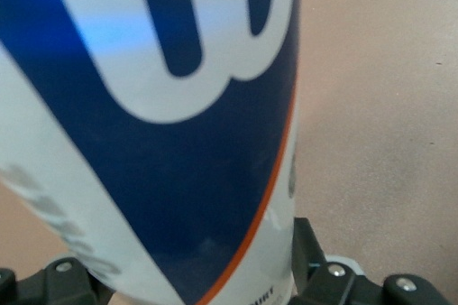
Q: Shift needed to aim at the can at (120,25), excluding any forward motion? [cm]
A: left: 0.4; up: 8.4
